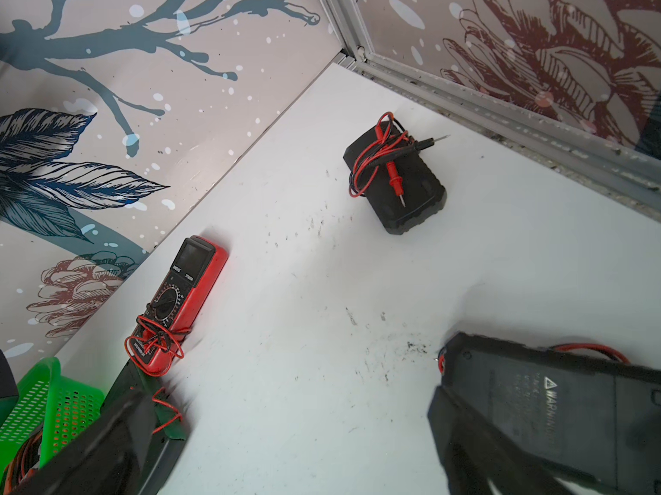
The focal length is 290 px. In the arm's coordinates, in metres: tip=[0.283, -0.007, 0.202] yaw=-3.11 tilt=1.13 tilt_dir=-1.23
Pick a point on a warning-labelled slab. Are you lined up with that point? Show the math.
Warning-labelled slab: pixel (571, 407)
Where the gripper would land if lowered straight down: (421, 427)
Gap right in the picture ≈ 0.092 m
Gap up in the picture ≈ 0.007 m
Picture right, in the arm's axes = (cos(yaw), sin(yaw)) = (cos(-3.11), sin(-3.11)) = (-1.000, -0.032)
Picture up, in the arm's axes = (-sin(yaw), cos(yaw)) = (0.032, -1.000)
Move = gap right * picture right + gap up * picture up = 0.092 * (-1.000, -0.032) + 0.007 * (0.032, -1.000) = (-0.092, -0.010) m
Goal = tip + move = (0.283, -0.007) + (-0.092, -0.010) = (0.191, -0.017) m
Distance to move = sqrt((-0.092)^2 + (-0.010)^2) = 0.093 m
Lined up (within 0.02 m)? 0.093 >= 0.02, so no
